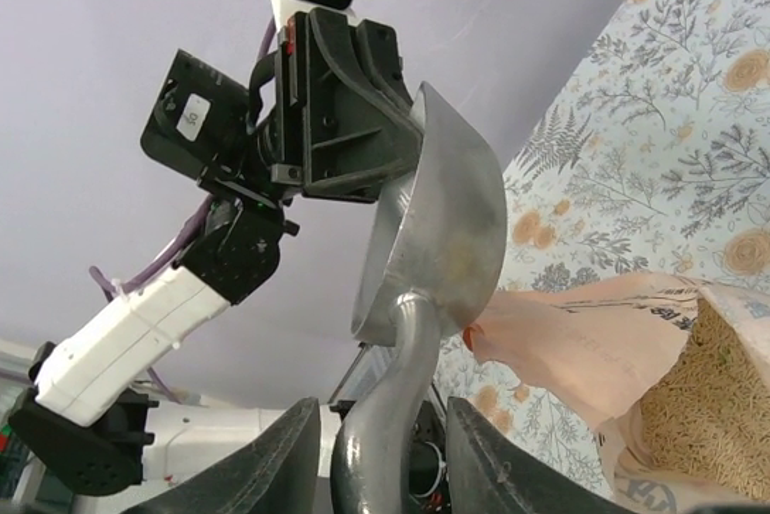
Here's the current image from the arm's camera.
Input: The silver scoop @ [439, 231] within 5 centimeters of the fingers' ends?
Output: No
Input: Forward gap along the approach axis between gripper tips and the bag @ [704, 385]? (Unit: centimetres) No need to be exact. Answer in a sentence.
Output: The axial distance from the jaws to the bag @ [704, 385] is 13 centimeters.
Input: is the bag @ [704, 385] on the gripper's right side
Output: Yes
